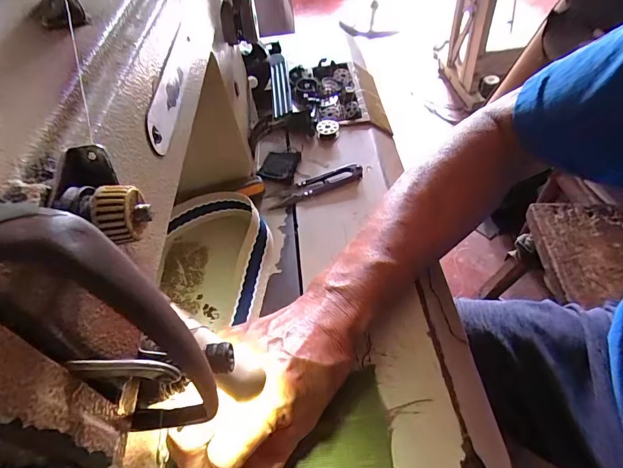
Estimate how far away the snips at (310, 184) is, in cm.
39.8
